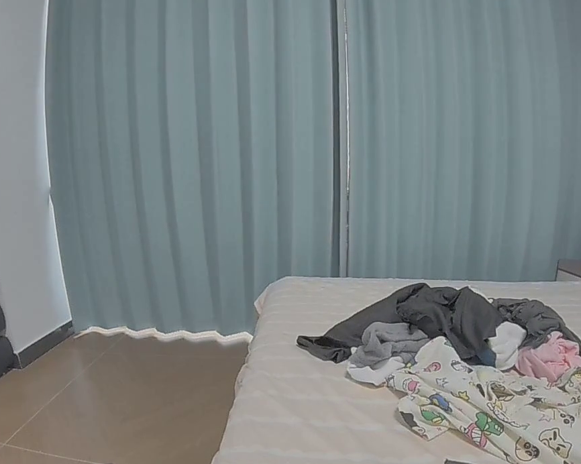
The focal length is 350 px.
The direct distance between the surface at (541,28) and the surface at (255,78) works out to 160 cm.
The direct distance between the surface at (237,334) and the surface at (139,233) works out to 78 cm.
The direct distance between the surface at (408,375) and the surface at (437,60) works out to 163 cm.
